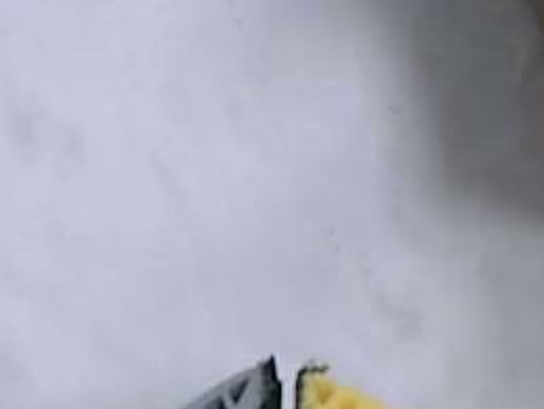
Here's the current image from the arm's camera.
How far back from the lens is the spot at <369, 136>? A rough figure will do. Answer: about 8 in
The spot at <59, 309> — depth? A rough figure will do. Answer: about 8 in
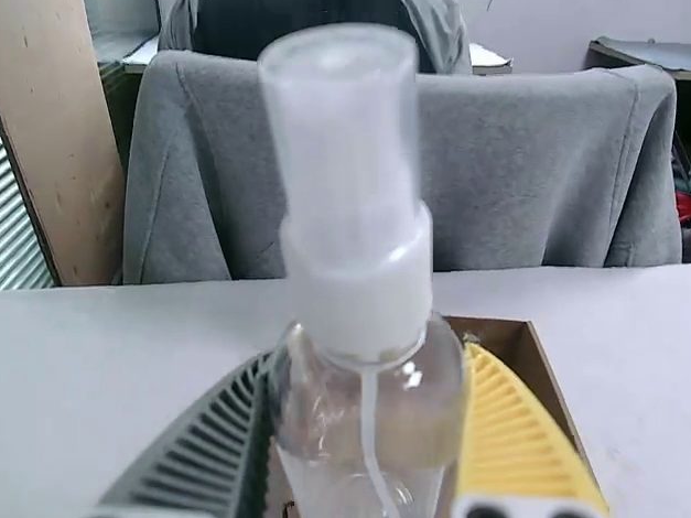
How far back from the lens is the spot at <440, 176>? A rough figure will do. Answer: about 17 in
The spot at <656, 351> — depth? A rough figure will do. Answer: about 16 in
